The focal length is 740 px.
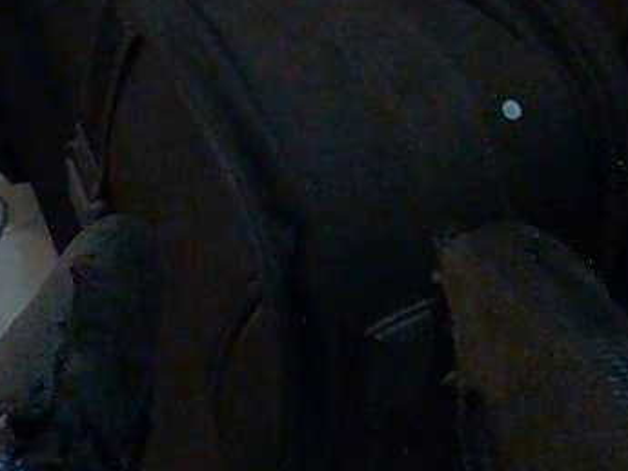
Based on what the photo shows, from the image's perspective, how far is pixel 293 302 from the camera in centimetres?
28.5

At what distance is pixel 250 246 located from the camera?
276mm

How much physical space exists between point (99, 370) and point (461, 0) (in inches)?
12.03

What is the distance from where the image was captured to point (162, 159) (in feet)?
1.066

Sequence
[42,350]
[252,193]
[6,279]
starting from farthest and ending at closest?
[6,279] → [252,193] → [42,350]

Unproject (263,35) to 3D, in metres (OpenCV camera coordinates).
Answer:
(-0.022, -0.085, 0.314)

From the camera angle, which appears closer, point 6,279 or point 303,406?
point 303,406

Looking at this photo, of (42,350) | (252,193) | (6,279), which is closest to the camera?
(42,350)

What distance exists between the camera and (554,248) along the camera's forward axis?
0.091 metres

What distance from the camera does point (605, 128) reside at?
12.43 inches

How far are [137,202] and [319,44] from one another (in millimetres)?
125

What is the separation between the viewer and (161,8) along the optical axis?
0.316 m

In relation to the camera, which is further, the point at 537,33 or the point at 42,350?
the point at 537,33

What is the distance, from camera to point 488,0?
335mm

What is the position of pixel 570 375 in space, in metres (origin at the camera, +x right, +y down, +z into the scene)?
(0.023, 0.013, 0.071)

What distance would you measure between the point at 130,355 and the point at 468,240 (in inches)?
1.78

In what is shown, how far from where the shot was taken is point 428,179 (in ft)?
0.957

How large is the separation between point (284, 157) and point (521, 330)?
0.210 metres

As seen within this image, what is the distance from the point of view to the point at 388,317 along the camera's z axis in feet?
0.983

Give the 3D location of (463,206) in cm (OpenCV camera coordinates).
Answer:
(5.8, -1.1, 29.7)

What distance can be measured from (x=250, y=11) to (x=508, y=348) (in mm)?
271

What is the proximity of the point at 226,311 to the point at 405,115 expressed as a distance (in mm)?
108
